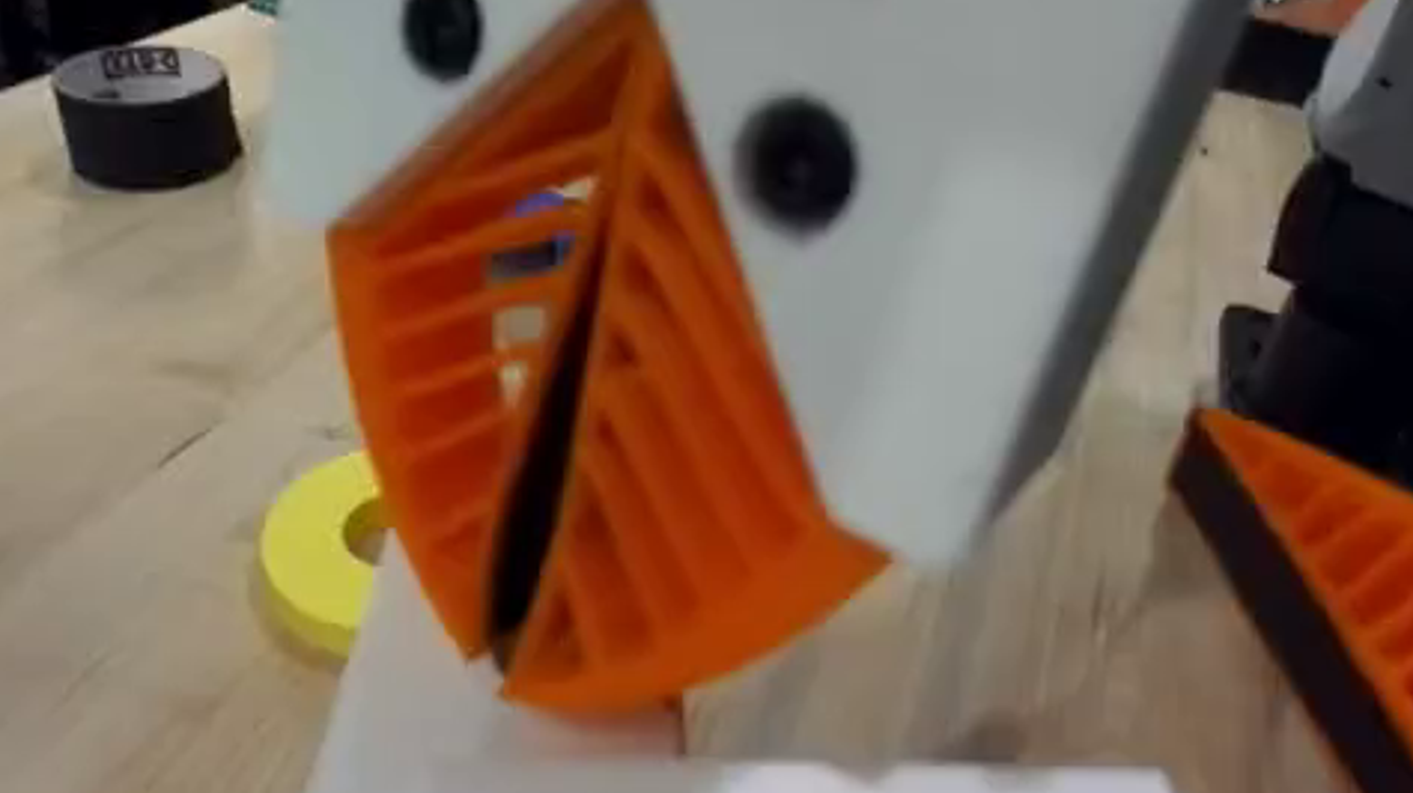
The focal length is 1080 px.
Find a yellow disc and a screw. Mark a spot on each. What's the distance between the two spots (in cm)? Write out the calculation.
Yellow disc: pixel (314, 570), depth ≈ 34.9 cm
Screw: pixel (439, 1), depth ≈ 12.0 cm
Difference across the image ≈ 13.6 cm
Depth difference = 34.9 − 12.0 = 22.9 cm
Straight-line distance = √(difference across the image² + depth difference²) = √(13.6² + 22.9²) = 26.6 cm
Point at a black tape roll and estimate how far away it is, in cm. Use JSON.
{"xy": [141, 93], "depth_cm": 56.1}
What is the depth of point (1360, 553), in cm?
19.4
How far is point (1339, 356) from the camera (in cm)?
40.8
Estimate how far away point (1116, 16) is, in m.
0.082
